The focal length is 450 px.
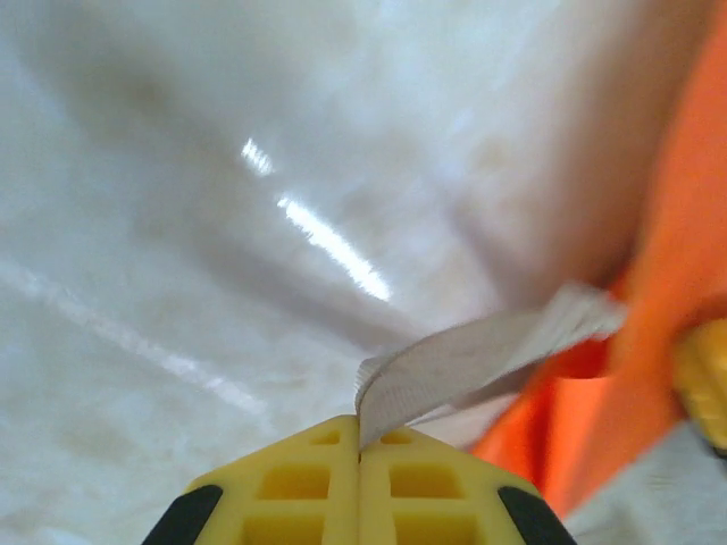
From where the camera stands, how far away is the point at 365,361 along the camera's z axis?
6.90 inches

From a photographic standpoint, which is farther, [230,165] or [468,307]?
[468,307]

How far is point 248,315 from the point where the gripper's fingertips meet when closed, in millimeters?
69

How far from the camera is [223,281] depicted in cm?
14.0

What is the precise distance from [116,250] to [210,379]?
54mm

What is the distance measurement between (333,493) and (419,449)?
0.062 feet

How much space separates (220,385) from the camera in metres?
0.155

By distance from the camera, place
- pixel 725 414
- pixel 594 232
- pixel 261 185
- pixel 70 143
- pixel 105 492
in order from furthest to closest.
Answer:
1. pixel 725 414
2. pixel 594 232
3. pixel 105 492
4. pixel 261 185
5. pixel 70 143

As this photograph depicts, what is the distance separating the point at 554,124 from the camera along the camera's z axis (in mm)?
162

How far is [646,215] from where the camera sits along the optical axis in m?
0.202

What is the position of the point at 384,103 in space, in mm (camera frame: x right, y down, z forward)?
(9, -52, 135)

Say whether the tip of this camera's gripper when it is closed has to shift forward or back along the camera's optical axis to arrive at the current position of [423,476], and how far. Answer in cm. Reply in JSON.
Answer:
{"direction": "back", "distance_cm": 2.2}

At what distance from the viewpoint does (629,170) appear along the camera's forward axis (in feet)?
0.614

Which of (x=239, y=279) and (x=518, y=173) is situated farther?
(x=518, y=173)

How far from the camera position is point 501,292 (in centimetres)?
18.8

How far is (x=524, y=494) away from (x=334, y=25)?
119mm

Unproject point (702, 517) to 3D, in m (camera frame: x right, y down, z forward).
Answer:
(0.321, 0.223, 0.410)

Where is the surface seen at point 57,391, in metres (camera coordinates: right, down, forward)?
(-0.091, 0.035, 0.135)

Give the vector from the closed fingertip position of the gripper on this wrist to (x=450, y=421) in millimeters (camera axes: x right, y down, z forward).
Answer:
(43, 34, 115)

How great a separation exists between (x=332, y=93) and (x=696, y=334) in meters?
0.233

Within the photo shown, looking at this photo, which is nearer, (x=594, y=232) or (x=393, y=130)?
(x=393, y=130)

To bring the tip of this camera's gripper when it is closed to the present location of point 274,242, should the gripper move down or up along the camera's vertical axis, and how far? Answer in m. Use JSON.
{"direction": "up", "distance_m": 0.045}

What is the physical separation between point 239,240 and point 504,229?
102mm

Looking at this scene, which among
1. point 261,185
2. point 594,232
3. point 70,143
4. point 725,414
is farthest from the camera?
point 725,414

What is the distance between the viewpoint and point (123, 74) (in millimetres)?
108

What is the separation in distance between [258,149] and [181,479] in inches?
4.92

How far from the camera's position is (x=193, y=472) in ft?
0.548
